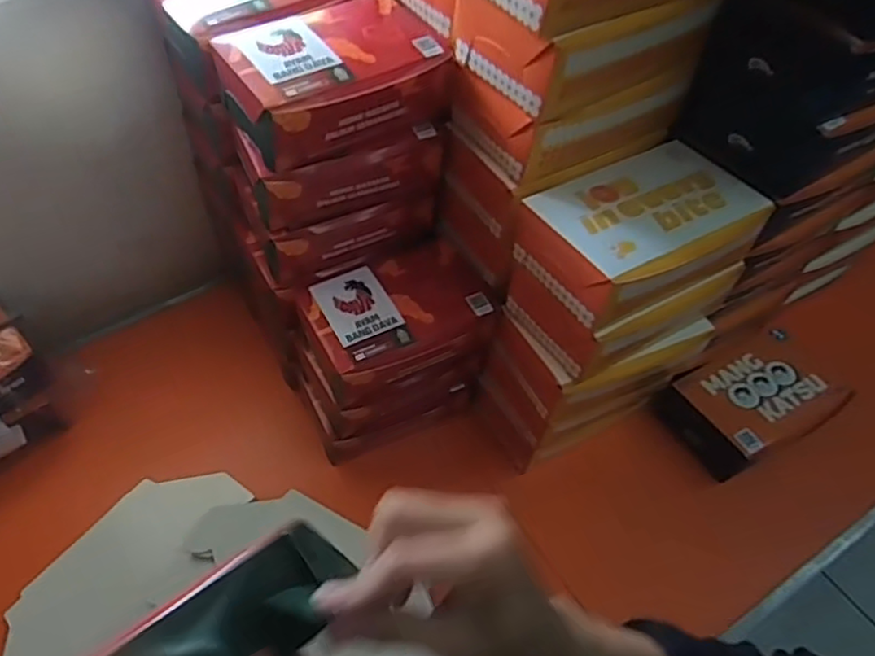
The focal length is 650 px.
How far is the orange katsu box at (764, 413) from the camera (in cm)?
73.1
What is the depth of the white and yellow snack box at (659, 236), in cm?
54.2
